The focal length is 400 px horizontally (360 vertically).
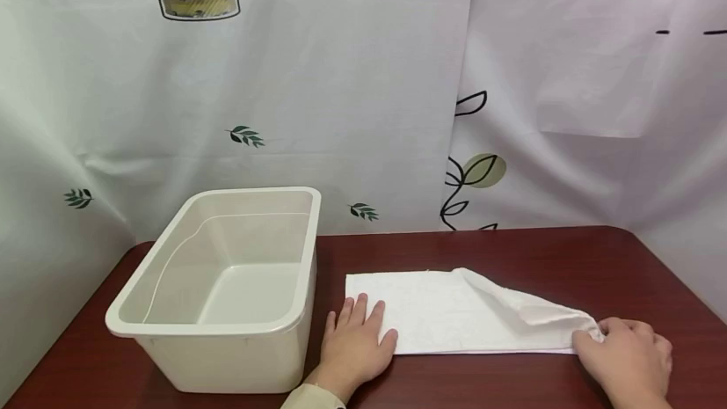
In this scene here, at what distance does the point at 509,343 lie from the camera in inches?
23.18

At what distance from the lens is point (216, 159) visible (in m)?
0.71

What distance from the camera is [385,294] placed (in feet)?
2.21

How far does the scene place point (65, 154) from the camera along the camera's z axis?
592mm

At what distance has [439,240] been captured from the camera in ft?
2.77

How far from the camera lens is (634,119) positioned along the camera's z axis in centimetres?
62.6

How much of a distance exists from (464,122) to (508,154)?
110mm

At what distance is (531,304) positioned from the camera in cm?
57.0

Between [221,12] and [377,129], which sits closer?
[221,12]

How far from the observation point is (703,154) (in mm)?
599

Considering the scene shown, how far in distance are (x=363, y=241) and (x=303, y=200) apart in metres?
0.25

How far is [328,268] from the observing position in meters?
0.77

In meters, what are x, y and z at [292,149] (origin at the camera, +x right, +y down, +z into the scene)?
(-0.127, -0.109, 0.708)

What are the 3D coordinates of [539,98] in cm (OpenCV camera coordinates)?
(27.9, -18.8, 66.3)

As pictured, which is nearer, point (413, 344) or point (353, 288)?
point (413, 344)

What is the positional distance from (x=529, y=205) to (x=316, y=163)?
1.349 feet

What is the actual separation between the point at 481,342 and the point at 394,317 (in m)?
0.12

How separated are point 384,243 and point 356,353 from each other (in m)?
0.35

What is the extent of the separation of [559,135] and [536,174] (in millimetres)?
92

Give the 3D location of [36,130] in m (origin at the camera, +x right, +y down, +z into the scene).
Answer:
(-0.466, -0.117, 0.534)
